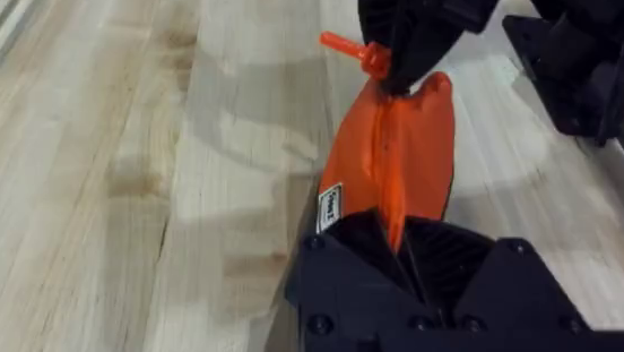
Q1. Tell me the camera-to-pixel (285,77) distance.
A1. 41.1 centimeters.

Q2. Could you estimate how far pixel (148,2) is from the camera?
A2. 44.2 centimeters.

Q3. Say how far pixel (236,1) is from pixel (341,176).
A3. 33.4 centimeters.

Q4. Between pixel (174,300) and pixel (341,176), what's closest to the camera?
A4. Pixel (341,176).

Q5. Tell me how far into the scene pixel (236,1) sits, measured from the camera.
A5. 46.9 centimeters.

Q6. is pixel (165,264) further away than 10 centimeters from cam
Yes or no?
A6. Yes.

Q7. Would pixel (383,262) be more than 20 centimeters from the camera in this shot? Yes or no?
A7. No.

